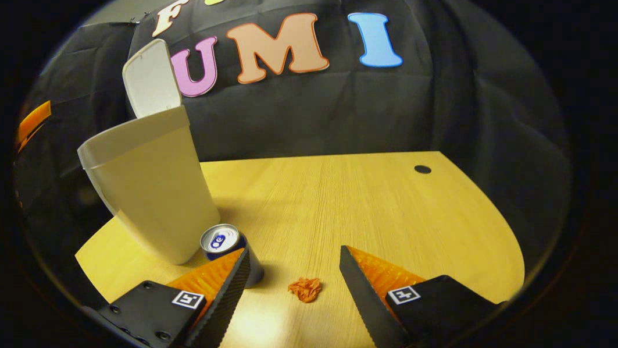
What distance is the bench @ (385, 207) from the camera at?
~36.0 cm.
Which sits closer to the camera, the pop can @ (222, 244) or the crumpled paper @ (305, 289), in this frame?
The pop can.
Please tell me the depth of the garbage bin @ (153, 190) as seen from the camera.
~20.8 cm.
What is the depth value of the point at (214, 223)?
~35.1 cm.
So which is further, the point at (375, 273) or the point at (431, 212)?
The point at (431, 212).
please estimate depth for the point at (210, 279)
~8.8 cm.
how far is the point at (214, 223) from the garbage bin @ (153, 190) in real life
~17.3 cm.
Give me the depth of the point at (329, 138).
~73.0 cm.
